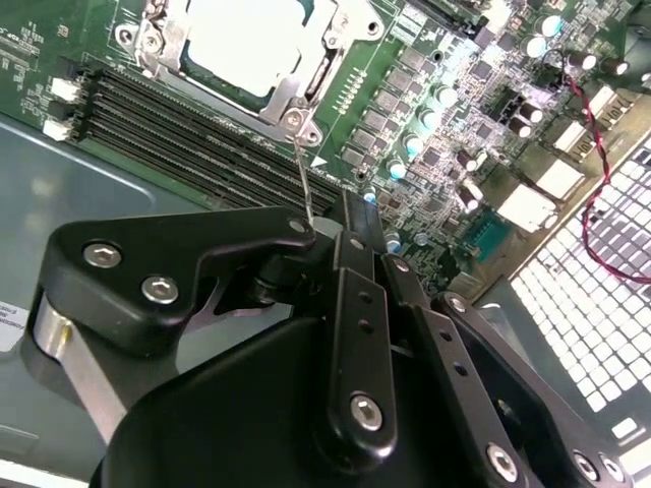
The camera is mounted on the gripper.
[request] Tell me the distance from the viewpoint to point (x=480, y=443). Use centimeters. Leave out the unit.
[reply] 6.7
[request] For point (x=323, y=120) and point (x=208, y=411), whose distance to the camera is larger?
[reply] point (x=323, y=120)
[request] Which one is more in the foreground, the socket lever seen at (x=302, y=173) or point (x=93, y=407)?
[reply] point (x=93, y=407)
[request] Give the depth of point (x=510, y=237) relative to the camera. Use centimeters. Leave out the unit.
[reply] 21.4
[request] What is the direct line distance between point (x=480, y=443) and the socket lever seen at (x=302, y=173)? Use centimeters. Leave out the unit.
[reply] 16.2
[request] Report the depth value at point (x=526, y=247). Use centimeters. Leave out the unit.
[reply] 20.0
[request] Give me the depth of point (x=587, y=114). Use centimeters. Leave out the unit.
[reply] 18.1
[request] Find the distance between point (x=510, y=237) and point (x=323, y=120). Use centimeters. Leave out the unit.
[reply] 11.6
